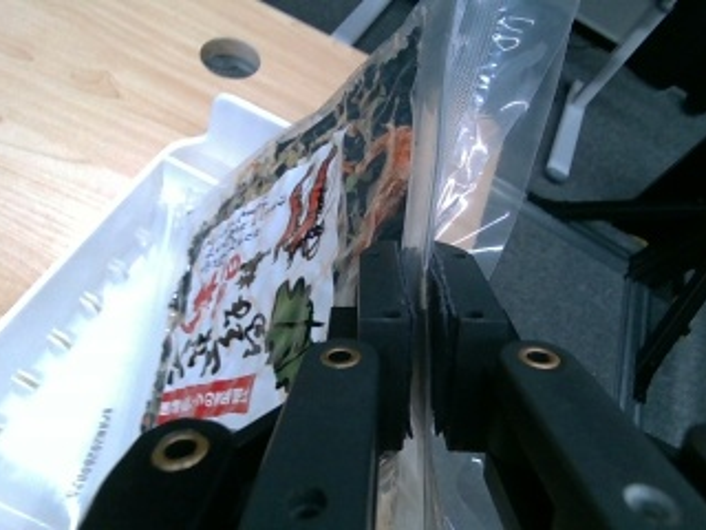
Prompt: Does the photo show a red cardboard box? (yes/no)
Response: No

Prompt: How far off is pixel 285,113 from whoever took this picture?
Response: 39.5 centimetres

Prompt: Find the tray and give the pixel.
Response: 78,365

